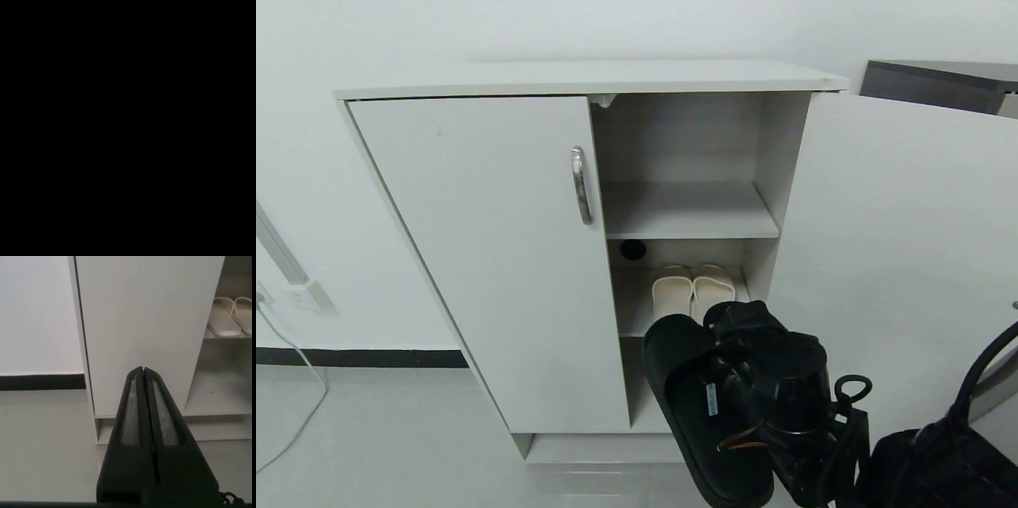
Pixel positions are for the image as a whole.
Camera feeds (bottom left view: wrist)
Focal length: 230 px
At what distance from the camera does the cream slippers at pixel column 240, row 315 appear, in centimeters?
Roughly 54.0 cm from the viewpoint.
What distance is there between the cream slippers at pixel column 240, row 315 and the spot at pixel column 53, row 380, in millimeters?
Straight line: 598 mm.
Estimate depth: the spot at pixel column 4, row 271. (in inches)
Looks like 22.3 in.
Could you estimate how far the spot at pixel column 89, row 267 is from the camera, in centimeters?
It's 33.2 cm away.
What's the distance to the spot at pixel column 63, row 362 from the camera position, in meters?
It's 0.753 m away.
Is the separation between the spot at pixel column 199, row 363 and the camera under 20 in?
no
